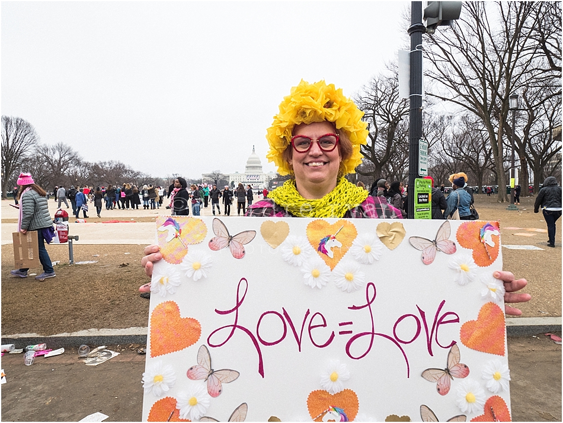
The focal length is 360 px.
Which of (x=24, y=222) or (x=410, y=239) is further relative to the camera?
(x=24, y=222)

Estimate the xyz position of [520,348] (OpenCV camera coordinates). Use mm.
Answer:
(2360, 1348, 3508)

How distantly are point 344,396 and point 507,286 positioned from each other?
0.79 m

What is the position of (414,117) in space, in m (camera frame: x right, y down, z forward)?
(1.73, -1.22, 4.62)

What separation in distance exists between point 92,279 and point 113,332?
226 cm

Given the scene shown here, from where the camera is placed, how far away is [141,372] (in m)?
3.14

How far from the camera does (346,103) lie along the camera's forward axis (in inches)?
77.4

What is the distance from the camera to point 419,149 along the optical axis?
4.70 m

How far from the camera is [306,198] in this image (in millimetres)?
1938

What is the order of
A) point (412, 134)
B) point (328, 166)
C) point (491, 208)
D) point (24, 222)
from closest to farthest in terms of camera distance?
1. point (328, 166)
2. point (412, 134)
3. point (24, 222)
4. point (491, 208)

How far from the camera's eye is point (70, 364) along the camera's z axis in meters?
3.28

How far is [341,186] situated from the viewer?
6.41 feet

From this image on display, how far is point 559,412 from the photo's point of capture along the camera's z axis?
2.56 metres

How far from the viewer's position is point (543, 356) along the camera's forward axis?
3.36 meters

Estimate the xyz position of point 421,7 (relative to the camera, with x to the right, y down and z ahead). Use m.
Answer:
(1.77, -2.57, 4.48)

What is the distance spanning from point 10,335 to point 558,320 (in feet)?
19.4

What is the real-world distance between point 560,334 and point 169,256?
173 inches

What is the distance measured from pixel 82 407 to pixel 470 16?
2440 cm

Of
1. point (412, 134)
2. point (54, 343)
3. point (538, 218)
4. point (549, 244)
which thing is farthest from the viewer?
point (538, 218)

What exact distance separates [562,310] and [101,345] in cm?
492

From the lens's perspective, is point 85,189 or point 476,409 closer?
point 476,409

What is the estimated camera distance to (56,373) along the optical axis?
312 centimetres

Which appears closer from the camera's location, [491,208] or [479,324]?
[479,324]
